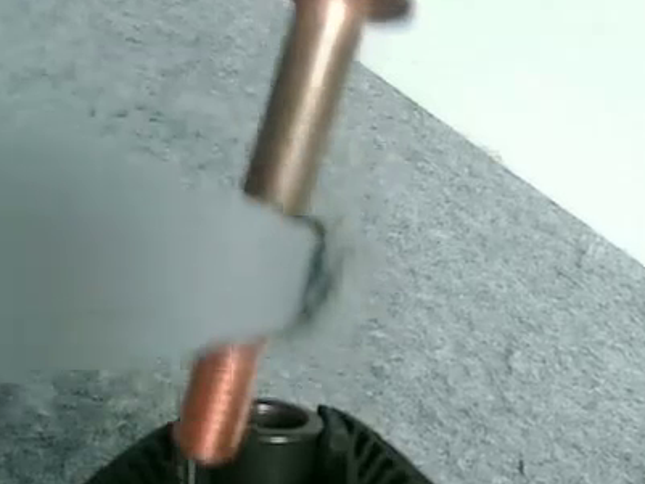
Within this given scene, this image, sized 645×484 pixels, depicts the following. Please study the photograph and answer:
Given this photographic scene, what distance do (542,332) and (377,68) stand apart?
231mm

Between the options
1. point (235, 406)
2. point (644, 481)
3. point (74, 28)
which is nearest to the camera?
point (235, 406)

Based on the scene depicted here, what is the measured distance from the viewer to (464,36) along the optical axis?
0.450 meters

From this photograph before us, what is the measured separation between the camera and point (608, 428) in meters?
0.299

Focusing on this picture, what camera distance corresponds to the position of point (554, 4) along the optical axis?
416 mm

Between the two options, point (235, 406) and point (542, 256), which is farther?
point (542, 256)

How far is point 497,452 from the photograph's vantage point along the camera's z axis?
264 millimetres

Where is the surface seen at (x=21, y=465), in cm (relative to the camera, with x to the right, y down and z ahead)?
(-8.2, 6.1, 19.2)

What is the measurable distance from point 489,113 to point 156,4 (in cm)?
21.1

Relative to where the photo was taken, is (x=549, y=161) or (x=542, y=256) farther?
(x=549, y=161)

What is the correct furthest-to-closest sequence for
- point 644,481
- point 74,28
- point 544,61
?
point 544,61
point 74,28
point 644,481

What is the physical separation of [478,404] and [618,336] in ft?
0.373

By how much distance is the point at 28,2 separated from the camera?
0.384 meters

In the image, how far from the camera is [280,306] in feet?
0.290

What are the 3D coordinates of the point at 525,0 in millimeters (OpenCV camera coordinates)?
(114, -135, 424)

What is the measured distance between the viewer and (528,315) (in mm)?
340

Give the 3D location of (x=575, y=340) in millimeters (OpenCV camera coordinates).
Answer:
(117, 46, 338)

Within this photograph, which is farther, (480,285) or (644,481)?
(480,285)

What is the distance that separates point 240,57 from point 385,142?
9.8cm

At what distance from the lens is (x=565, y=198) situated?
44.2cm

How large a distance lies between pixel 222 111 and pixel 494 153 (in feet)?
0.591

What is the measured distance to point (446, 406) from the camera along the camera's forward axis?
272 mm

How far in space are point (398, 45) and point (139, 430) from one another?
0.337m
